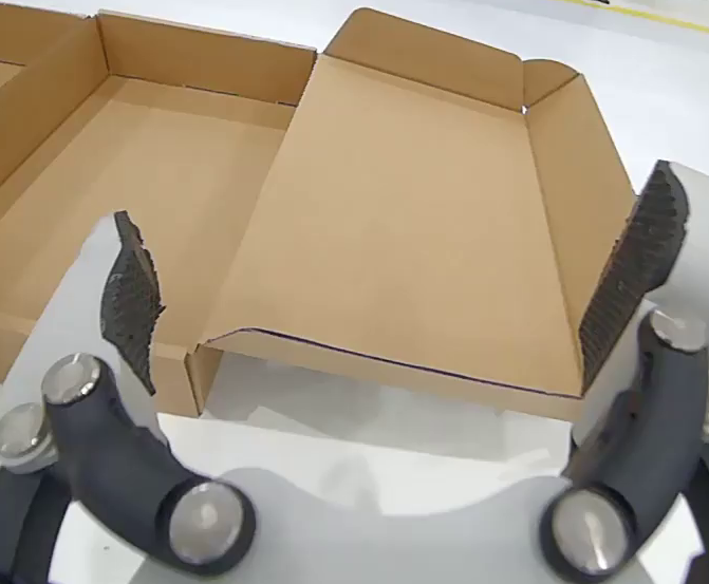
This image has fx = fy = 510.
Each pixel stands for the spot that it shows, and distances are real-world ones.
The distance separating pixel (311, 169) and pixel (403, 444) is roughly 185 mm.
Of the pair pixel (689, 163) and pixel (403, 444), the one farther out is pixel (689, 163).
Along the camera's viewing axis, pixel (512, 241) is 351 mm out.
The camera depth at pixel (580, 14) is 2263 mm.
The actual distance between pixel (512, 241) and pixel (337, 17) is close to 1961 mm.
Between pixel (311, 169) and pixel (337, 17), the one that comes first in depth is pixel (311, 169).
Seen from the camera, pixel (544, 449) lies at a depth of 311 mm.
